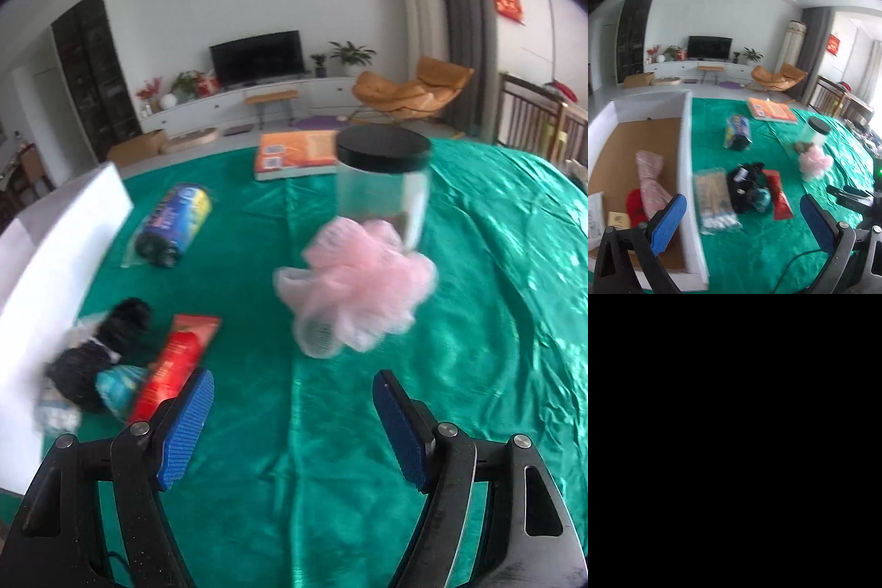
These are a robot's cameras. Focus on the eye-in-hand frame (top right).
Q: Estimate the camera's range to the rolled blue-and-yellow pack at pixel <737, 133>.
(A) 6.0 inches (B) 13.6 inches (C) 9.0 inches
A: (B)
Q: Hey, how wide's the rolled blue-and-yellow pack at pixel <737, 133>?
(A) 1.4 inches (B) 2.7 inches
A: (B)
